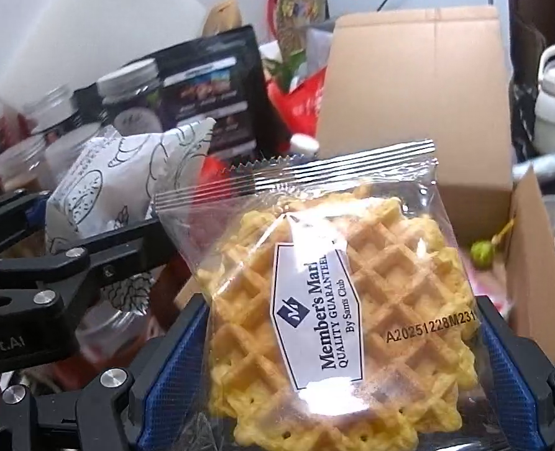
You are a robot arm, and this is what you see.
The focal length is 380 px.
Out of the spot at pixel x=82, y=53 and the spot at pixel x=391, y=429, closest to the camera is the spot at pixel x=391, y=429.
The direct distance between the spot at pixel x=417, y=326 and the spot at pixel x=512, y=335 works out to 1.0 inches.
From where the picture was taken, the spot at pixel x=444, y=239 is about 4.3 inches away.
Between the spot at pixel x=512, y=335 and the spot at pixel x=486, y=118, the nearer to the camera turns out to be the spot at pixel x=512, y=335.
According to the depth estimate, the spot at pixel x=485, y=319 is 3.7 inches from the camera.
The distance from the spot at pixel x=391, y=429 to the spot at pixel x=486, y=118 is 15.0 inches.
